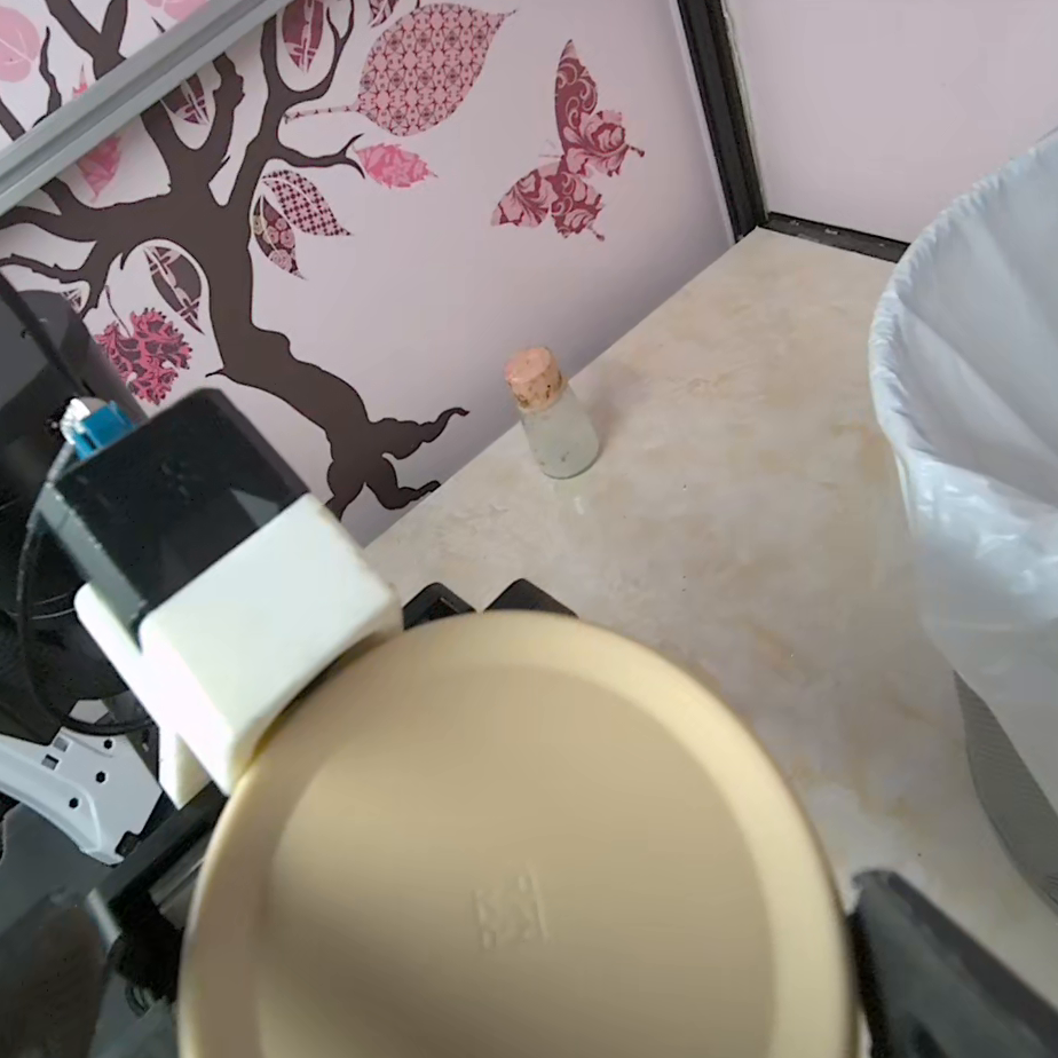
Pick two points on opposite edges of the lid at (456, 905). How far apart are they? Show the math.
Real size ≈ 7.7 cm
Edge pixels: (196, 905), (837, 905)
Apparent size = 837 − 196 = 641 px
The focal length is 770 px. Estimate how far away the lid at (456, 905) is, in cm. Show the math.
Distance from the camera = focal length × real size / apparent size = 770 × 7.7 / 641 = 9.2 cm
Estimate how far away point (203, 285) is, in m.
0.694
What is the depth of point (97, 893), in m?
0.152
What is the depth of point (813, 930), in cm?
8.8
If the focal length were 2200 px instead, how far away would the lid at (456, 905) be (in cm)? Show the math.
Distance from the camera = focal length × real size / apparent size = 2200 × 7.7 / 641 = 26.4 cm
